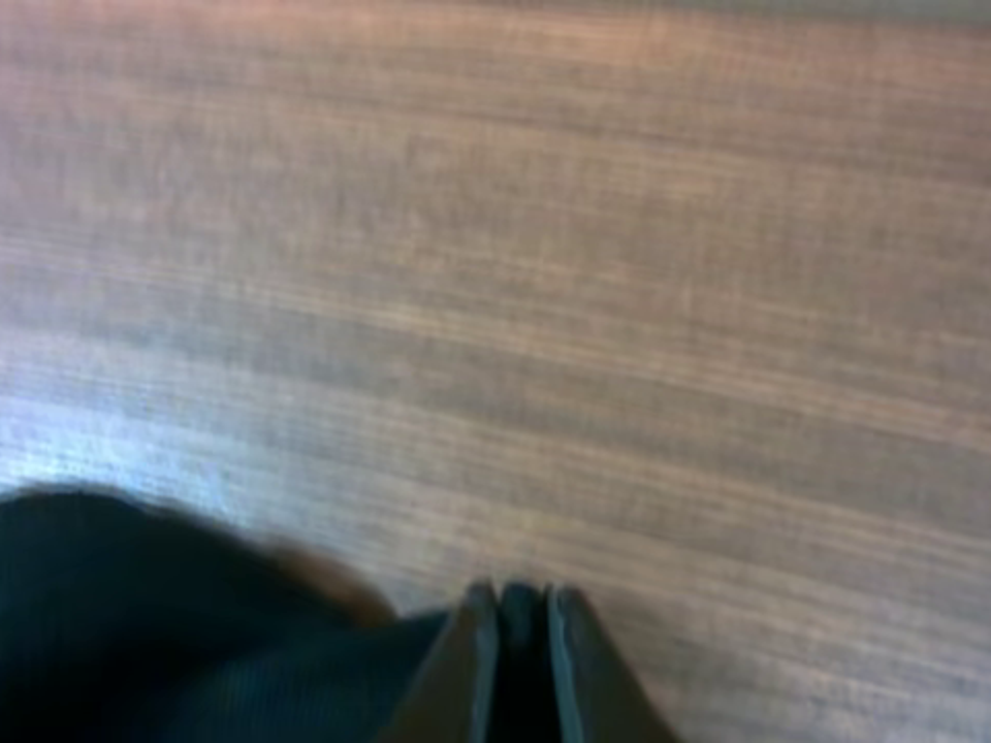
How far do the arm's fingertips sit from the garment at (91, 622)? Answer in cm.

approx 6.9 centimetres

